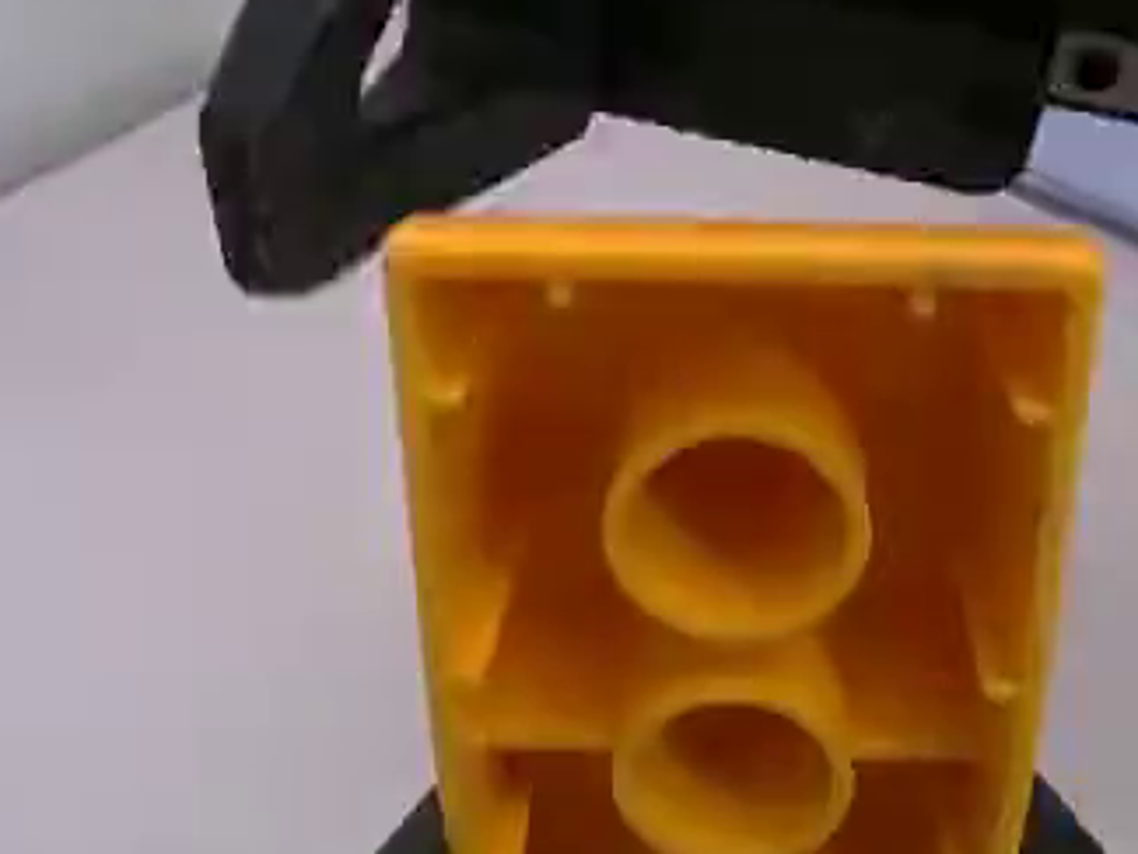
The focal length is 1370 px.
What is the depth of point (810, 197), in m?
0.543
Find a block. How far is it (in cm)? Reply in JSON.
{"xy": [740, 474], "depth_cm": 7.6}
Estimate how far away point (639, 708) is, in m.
0.074
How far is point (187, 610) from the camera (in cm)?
35.8
